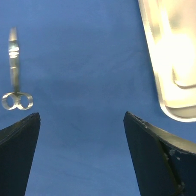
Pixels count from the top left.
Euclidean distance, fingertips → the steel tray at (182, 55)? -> 176 mm.
